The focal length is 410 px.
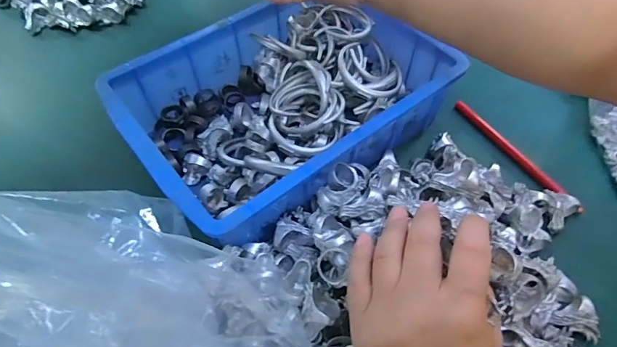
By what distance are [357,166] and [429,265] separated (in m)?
0.153

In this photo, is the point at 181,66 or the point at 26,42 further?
the point at 26,42

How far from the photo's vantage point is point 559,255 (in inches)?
14.52

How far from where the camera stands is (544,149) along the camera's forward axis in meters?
0.440

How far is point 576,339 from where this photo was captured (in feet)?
1.052

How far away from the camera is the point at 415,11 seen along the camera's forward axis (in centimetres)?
32.1

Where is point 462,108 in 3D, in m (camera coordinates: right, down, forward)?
(0.177, -0.074, 0.462)

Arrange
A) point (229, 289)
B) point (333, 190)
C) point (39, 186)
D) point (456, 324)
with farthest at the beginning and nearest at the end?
point (39, 186) > point (333, 190) > point (229, 289) > point (456, 324)

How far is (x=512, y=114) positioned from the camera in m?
0.466

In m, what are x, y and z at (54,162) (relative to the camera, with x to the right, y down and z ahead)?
(-0.263, -0.010, 0.431)

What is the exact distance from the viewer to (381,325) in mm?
219

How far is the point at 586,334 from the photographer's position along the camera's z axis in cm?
31.5

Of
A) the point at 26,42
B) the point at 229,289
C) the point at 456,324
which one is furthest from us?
the point at 26,42

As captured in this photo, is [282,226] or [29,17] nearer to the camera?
[282,226]

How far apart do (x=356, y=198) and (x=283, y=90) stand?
0.156m

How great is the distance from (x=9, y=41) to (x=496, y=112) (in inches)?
23.90

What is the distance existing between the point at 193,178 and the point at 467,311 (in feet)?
0.936

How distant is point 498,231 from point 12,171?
0.463 metres

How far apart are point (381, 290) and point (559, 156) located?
32.0cm

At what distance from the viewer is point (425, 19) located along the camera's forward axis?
0.320m

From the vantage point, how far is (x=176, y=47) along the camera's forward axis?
1.328 ft

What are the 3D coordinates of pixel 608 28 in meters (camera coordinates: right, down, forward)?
(0.190, -0.091, 0.254)

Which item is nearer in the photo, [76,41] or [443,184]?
[443,184]
